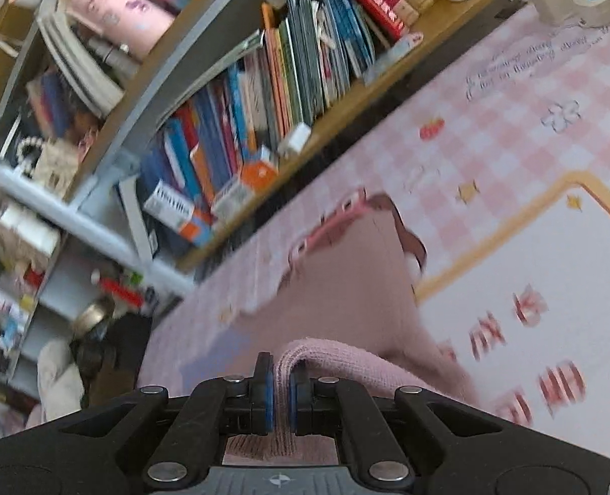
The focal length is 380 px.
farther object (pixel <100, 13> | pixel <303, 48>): pixel <303, 48>
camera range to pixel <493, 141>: 13 in
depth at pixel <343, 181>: 20 in
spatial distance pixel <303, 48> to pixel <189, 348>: 21 in
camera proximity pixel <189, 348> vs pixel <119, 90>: pixel <119, 90>
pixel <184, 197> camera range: 27 in
